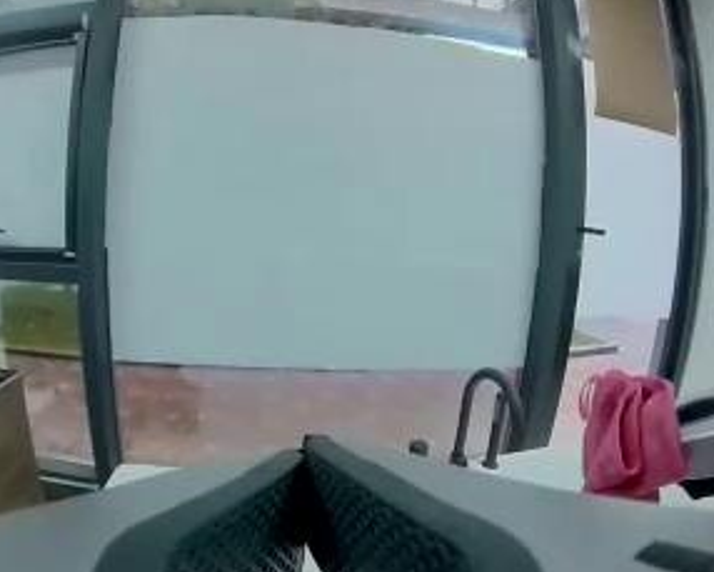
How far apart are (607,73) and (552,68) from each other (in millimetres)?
278

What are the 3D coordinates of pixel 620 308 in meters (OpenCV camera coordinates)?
(0.994, 0.090, 1.311)

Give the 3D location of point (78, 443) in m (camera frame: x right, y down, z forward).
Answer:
(-0.901, 0.542, 0.992)

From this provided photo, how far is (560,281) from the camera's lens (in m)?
1.19

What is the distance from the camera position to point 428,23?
1.01m

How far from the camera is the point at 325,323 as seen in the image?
1.07 meters

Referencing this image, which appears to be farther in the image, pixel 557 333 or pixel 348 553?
pixel 557 333

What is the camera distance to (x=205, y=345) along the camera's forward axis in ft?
3.28

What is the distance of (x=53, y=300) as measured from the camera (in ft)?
3.00

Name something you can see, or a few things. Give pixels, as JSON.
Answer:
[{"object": "pink cloth", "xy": [632, 435]}]

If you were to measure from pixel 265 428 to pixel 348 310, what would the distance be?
0.44 meters

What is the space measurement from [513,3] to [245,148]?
102.6 centimetres

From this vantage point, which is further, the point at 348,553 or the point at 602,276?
the point at 602,276

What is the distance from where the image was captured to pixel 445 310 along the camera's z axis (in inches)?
45.03

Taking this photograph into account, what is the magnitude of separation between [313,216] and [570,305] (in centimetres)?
90.6

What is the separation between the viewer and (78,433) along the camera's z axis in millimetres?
988

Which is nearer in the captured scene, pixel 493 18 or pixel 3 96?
pixel 3 96

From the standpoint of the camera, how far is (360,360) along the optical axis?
1107 mm
